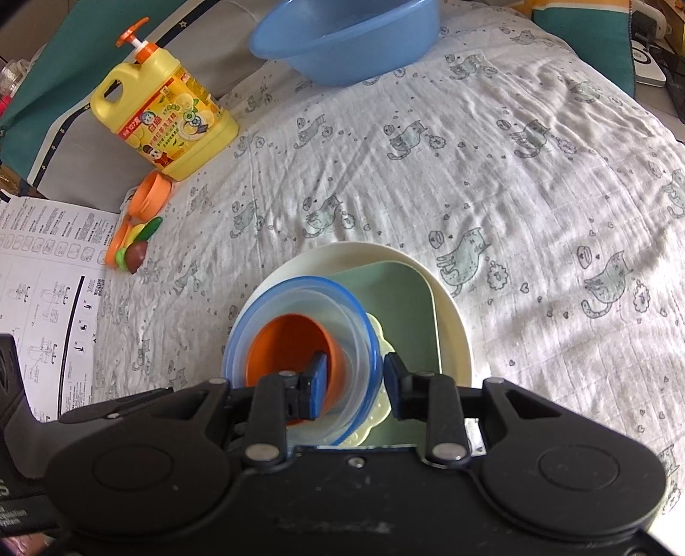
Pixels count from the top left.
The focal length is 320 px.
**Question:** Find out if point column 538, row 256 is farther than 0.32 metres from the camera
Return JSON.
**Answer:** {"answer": false}

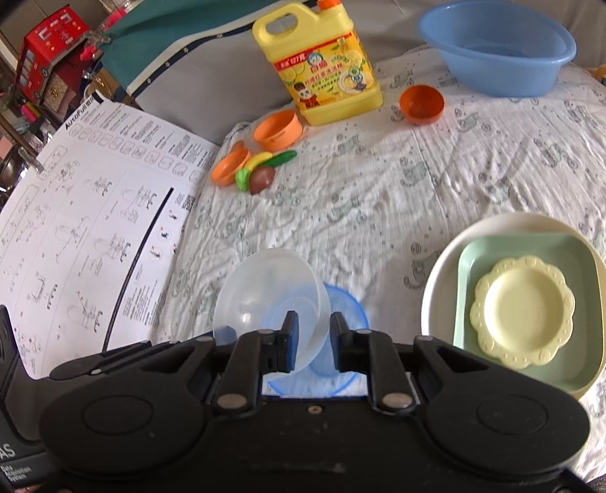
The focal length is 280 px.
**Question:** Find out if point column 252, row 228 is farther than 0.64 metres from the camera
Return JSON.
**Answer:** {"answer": false}

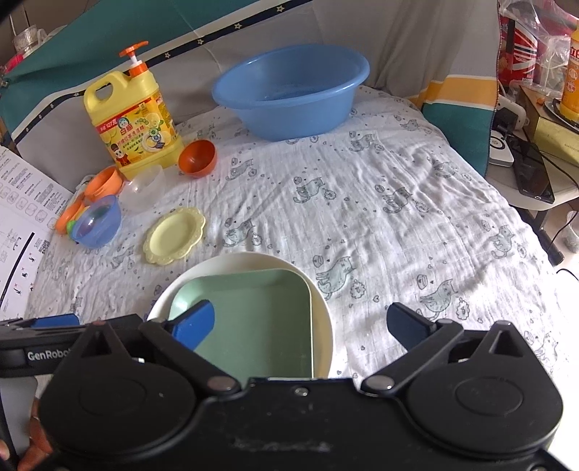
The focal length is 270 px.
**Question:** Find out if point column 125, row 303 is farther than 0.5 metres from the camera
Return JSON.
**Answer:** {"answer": false}

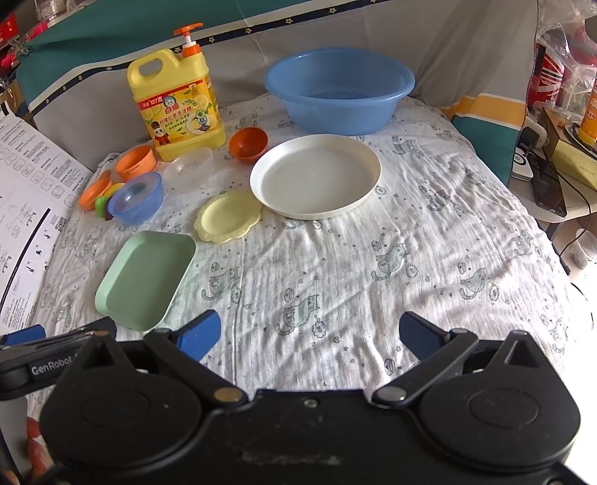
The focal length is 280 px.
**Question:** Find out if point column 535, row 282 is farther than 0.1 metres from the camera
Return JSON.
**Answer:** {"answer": true}

